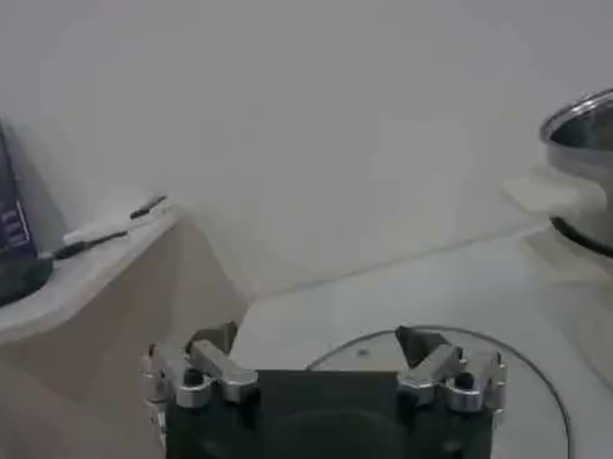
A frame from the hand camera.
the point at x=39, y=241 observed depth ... 29.9 in.
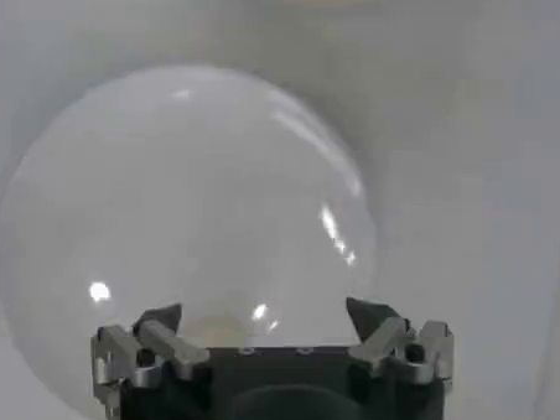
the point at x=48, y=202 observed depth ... 12.0 in.
